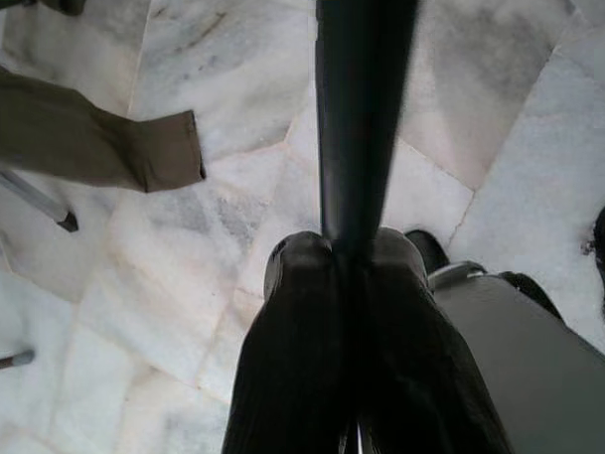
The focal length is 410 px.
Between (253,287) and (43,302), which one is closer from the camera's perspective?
(253,287)

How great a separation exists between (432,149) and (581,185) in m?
0.217

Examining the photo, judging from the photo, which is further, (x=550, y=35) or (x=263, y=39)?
(x=263, y=39)

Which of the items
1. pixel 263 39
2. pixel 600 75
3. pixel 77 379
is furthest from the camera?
pixel 77 379

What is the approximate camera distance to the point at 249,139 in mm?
675

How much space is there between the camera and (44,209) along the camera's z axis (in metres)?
0.721

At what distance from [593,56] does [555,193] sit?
20.2 centimetres

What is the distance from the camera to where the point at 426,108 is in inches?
23.81

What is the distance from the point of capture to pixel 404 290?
2.64 inches

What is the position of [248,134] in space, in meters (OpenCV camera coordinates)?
(-0.090, -0.156, 0.675)

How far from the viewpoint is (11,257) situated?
0.821 metres

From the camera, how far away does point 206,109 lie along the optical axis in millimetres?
693

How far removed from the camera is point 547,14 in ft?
1.857

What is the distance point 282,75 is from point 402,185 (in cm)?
26.8

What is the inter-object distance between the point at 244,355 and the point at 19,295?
0.954 metres

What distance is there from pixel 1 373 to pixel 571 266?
108.4cm

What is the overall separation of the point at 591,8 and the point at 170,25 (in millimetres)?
670

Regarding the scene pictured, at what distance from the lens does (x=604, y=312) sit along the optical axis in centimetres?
56.6

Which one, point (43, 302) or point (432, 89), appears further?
point (43, 302)

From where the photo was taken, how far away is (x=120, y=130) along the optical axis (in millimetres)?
677

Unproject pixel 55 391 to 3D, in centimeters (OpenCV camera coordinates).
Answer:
(-49.7, 33.2, 81.1)

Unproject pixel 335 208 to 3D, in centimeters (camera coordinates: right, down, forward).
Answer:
(0.6, -0.4, 7.8)

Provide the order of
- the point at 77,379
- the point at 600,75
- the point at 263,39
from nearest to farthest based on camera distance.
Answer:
the point at 600,75, the point at 263,39, the point at 77,379
